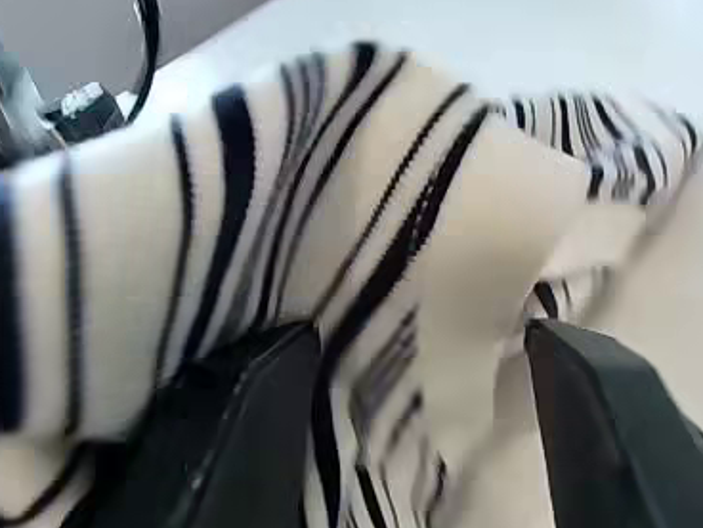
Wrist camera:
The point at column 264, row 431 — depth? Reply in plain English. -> The distance between the camera and the point at column 264, row 431 comes out to 75 millimeters.
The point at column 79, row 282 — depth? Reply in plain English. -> The distance between the camera and the point at column 79, row 282 comes out to 72 millimeters.
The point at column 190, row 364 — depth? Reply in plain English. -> The distance between the camera and the point at column 190, row 364 comes out to 83 millimeters.
